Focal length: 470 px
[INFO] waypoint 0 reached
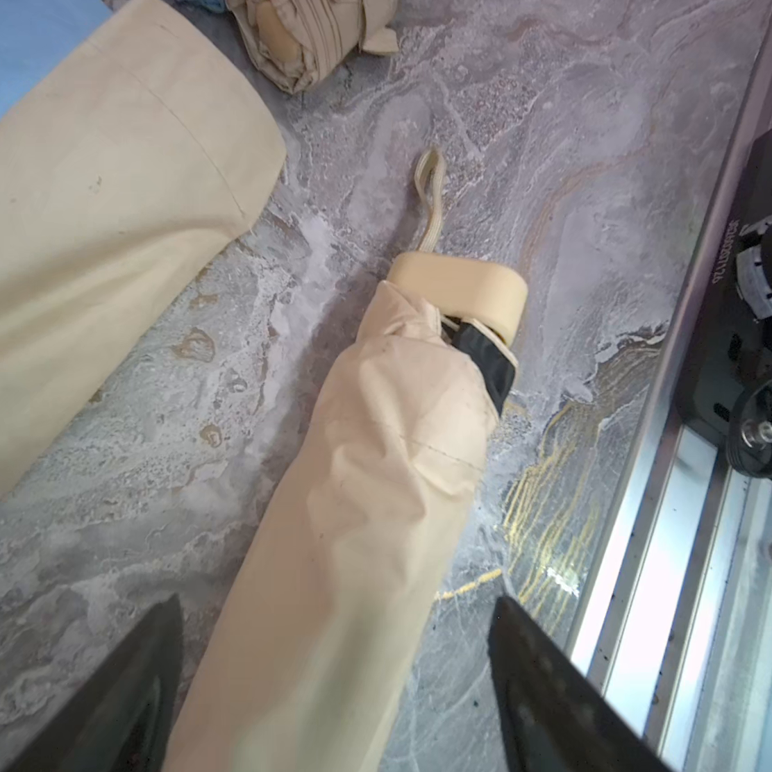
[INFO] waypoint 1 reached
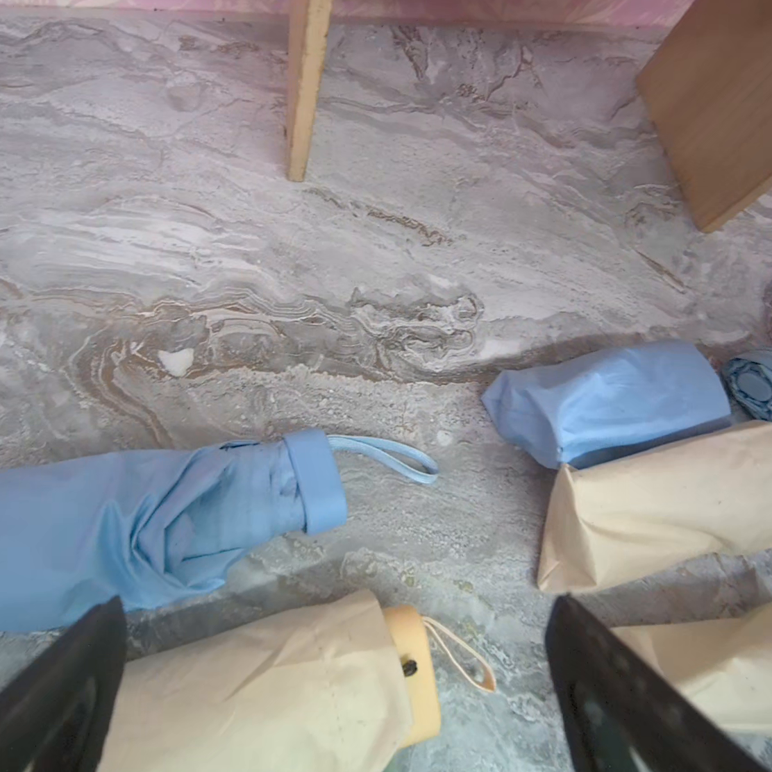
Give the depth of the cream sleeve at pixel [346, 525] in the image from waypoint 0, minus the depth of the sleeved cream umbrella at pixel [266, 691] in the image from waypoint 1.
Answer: -0.059 m.
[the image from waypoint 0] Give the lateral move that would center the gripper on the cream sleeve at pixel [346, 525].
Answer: 0.003 m to the right.
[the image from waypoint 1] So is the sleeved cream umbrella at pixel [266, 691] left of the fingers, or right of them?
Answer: Left.
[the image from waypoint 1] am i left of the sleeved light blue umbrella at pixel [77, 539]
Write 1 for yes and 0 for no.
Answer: 0
